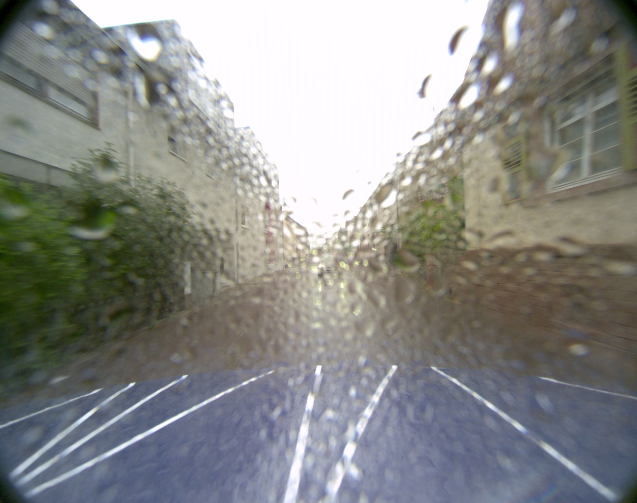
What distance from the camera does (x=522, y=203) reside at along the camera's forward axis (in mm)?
3890

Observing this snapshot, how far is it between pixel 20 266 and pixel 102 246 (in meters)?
1.68

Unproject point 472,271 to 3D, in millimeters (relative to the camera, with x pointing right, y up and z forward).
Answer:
(3533, -392, 5156)

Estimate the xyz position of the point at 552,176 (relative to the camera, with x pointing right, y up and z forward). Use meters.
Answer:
(3.74, 1.24, 3.60)

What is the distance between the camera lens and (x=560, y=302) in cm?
333

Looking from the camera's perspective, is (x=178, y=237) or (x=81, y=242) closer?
(x=81, y=242)

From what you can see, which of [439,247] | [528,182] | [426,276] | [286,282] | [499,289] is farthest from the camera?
[286,282]

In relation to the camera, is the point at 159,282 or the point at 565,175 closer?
the point at 565,175

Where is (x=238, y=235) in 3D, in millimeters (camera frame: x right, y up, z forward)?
(-4360, 989, 11931)

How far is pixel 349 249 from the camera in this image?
4989cm

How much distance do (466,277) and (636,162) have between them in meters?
3.34

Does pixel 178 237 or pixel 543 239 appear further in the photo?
pixel 178 237

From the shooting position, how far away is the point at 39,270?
102 inches

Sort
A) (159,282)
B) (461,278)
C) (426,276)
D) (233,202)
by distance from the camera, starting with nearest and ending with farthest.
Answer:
(159,282) → (461,278) → (426,276) → (233,202)

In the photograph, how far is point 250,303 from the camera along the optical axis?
24.7ft

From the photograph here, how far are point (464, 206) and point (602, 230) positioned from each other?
2852mm

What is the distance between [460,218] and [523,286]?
2.19 m

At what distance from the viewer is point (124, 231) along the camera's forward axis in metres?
4.19

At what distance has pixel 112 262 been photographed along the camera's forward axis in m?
4.26

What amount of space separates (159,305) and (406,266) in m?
12.0

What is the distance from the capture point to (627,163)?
2562mm

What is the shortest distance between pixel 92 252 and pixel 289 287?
306 inches

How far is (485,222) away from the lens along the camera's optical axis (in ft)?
15.6
